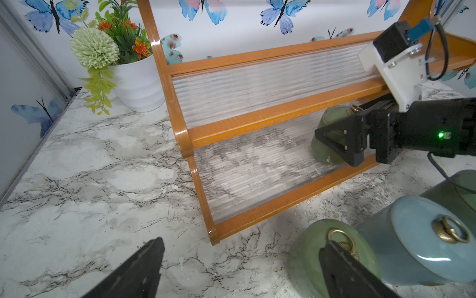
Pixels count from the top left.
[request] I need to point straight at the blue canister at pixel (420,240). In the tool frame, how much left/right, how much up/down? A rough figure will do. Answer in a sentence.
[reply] The in-plane displacement from the gripper axis to the blue canister at pixel (420,240) amounts to 18 cm right and 6 cm down.
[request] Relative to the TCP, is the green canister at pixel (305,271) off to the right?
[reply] Yep
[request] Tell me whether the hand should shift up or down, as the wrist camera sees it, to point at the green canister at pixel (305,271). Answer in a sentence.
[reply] It has to go down to point at the green canister at pixel (305,271).
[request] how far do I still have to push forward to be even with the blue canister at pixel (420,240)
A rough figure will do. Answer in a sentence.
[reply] The blue canister at pixel (420,240) is 5 cm ahead.
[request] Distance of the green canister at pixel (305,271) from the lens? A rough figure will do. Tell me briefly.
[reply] Looks like 17 cm.
